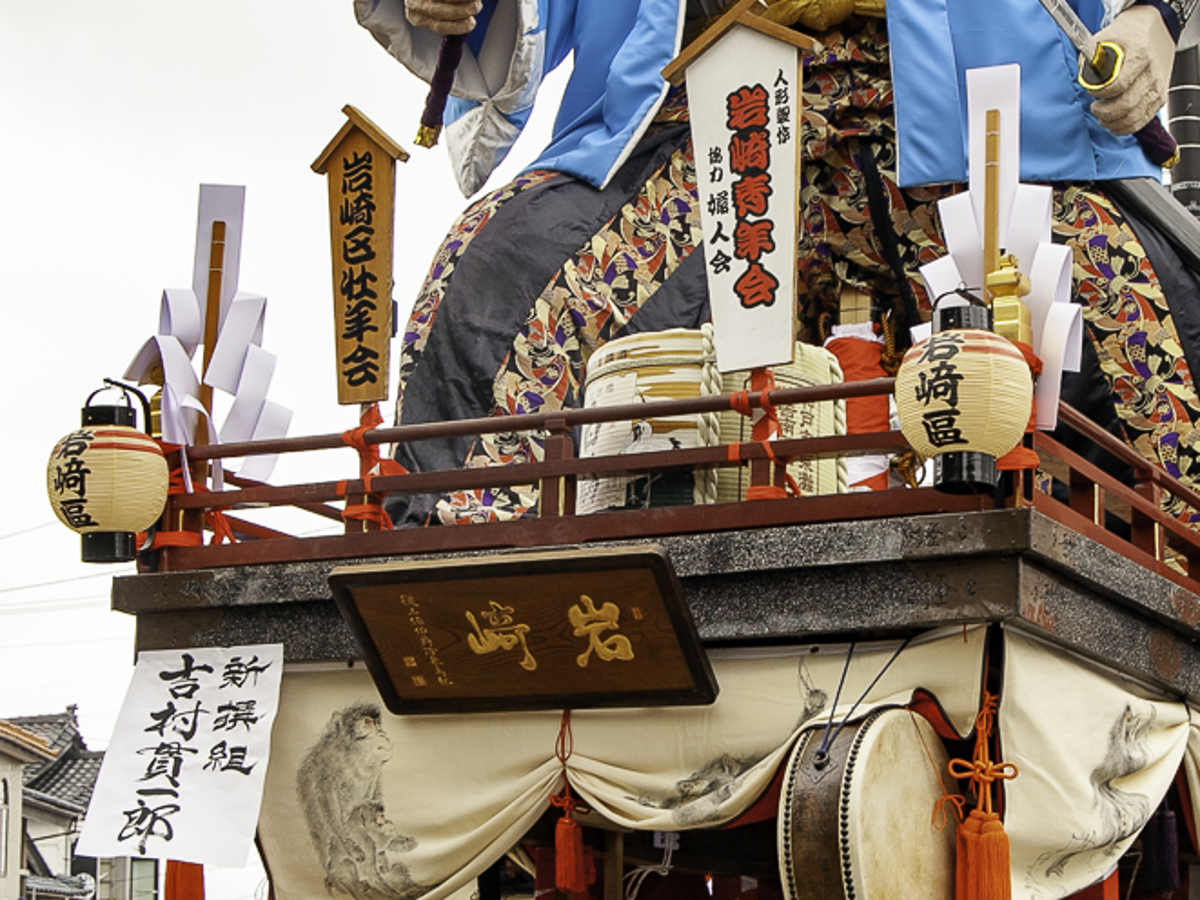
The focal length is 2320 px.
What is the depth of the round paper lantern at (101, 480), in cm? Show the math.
Edge pixels: (46, 477), (169, 477)
Actual size ≈ 28.6 cm
Size in pixels = 169 - 46 = 123 px
Distance = focal length * actual size / size in pixels = 2320 * 28.6 / 123 = 539.4 cm
